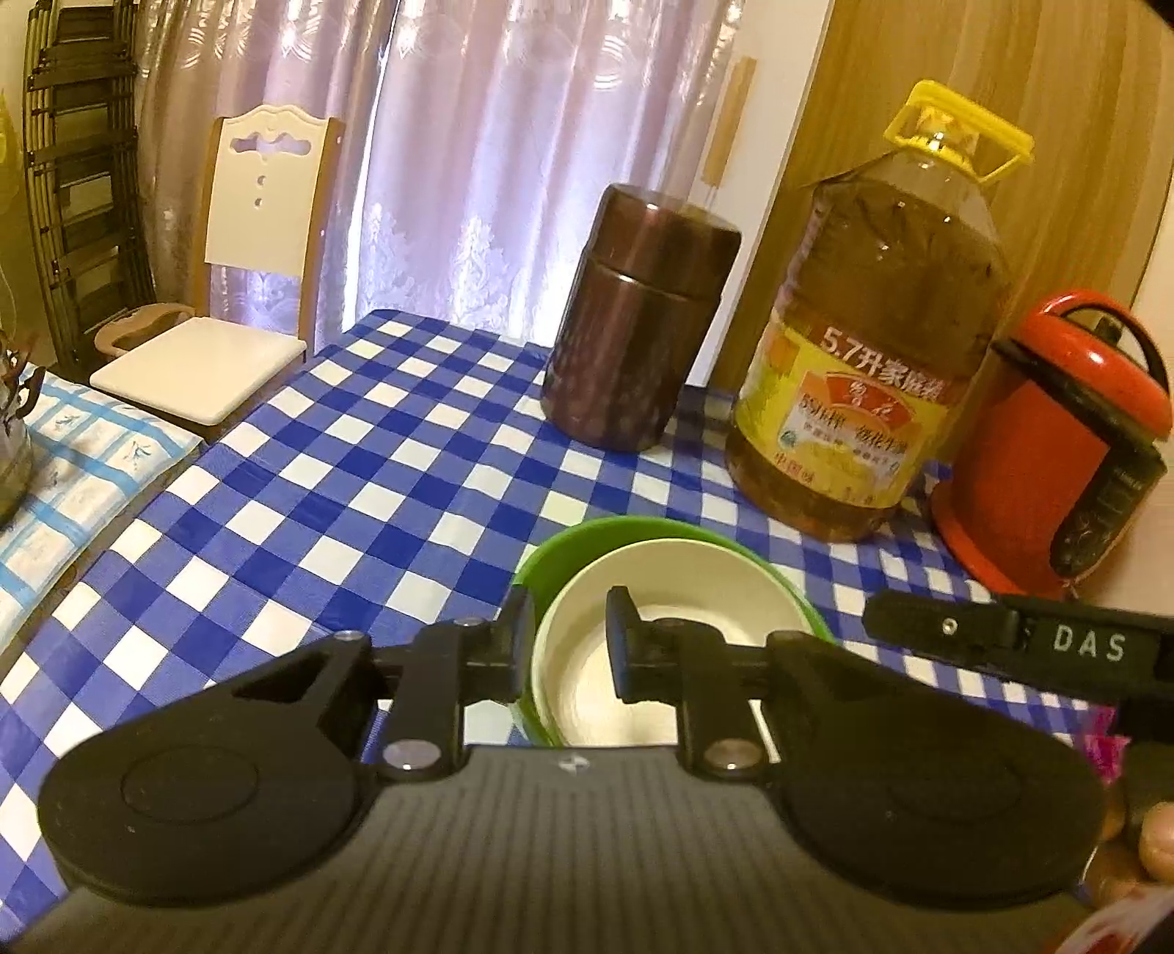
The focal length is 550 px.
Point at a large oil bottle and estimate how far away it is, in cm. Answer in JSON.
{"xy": [873, 367], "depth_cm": 31.7}
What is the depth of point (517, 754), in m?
0.061
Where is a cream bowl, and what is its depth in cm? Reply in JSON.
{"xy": [682, 587], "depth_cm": 24.1}
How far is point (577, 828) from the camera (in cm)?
4.8
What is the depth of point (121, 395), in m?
0.804
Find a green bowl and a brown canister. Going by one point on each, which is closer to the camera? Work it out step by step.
Green bowl: pixel (580, 539), depth ≈ 23.4 cm
Brown canister: pixel (638, 323), depth ≈ 38.6 cm
Comparison: 23.4 < 38.6
Closer: green bowl
